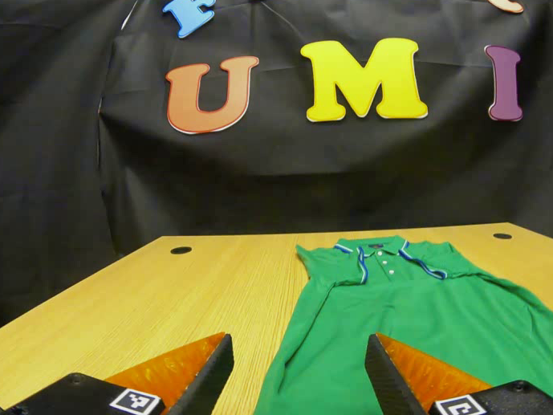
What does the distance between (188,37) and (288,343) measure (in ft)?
3.629

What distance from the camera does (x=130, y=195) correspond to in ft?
2.661

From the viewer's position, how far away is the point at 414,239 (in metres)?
0.554

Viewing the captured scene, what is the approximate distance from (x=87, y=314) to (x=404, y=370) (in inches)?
16.91

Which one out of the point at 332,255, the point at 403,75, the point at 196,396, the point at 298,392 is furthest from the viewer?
the point at 403,75

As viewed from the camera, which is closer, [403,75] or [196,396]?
[196,396]

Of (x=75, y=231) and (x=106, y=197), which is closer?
(x=75, y=231)

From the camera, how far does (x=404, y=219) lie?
69.1 cm

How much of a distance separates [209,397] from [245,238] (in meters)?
0.627

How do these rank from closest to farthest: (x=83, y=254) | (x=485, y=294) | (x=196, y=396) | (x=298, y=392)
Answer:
(x=196, y=396)
(x=298, y=392)
(x=485, y=294)
(x=83, y=254)

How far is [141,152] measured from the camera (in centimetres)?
79.0

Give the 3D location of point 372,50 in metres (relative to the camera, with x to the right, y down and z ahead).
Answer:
(0.280, -0.562, 0.620)

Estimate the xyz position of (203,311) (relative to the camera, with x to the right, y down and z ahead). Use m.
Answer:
(-0.107, 0.166, 0.328)

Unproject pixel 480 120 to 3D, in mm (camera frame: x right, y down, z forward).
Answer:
(628, -325, 578)

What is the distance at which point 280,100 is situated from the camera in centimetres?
72.3

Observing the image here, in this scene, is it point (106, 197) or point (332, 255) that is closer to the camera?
point (332, 255)

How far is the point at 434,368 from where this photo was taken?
75 mm

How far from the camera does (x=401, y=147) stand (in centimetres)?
65.1

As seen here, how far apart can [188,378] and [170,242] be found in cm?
67.4

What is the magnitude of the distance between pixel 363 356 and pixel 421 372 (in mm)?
169

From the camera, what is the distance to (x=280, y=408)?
15.6 cm

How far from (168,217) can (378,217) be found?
67.3 cm

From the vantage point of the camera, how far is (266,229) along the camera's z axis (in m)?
0.775
